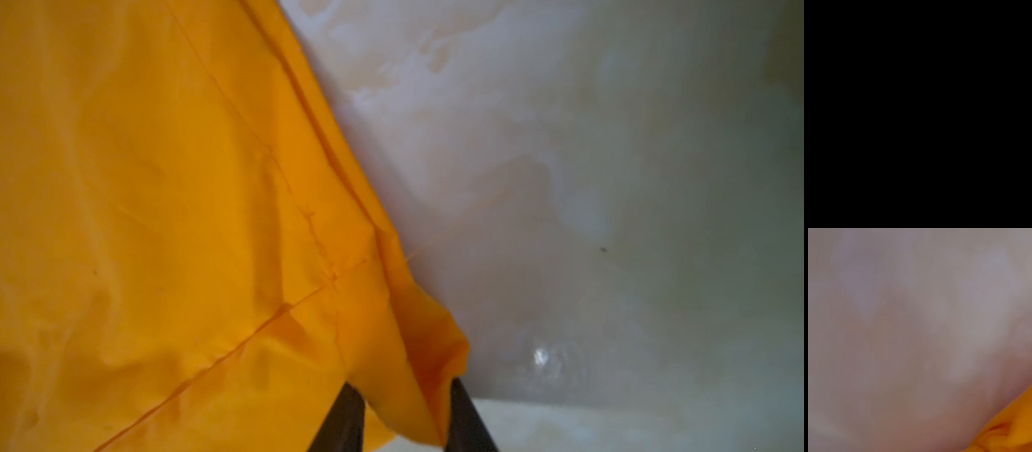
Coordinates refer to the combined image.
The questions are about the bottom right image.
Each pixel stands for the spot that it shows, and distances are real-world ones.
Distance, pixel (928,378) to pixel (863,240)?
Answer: It's about 0.042 m.
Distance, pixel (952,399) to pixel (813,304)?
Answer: It's about 0.050 m.
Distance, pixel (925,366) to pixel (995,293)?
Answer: It's about 0.031 m.
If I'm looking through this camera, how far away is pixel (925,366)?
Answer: Roughly 0.098 m.
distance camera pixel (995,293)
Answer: 0.097 m, roughly.
